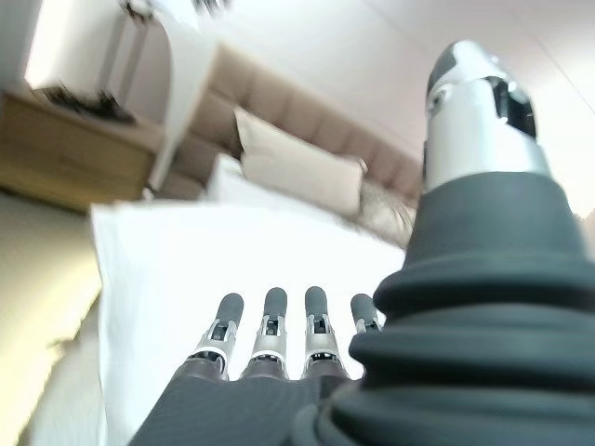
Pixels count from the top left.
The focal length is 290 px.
How far off is the spot at pixel (x=574, y=191) from whoever took this picture? No need to be exact.
=> 2.3 m.
Which would the camera see as farther away: the spot at pixel (x=571, y=182) or the spot at pixel (x=508, y=99)?
=> The spot at pixel (x=571, y=182).
In the actual world, the spot at pixel (x=574, y=191) is how far from the spot at pixel (x=571, y=182)? No need to be exact.
=> 0.1 m.
